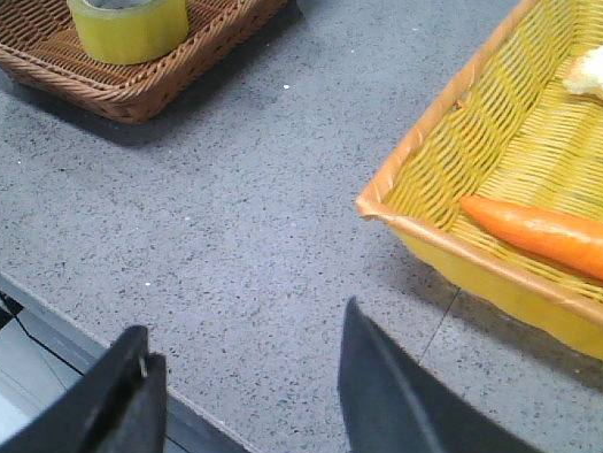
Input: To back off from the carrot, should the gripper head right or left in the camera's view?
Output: left
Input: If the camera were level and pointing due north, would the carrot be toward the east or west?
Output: east
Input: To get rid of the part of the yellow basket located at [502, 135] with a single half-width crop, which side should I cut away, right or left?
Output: right
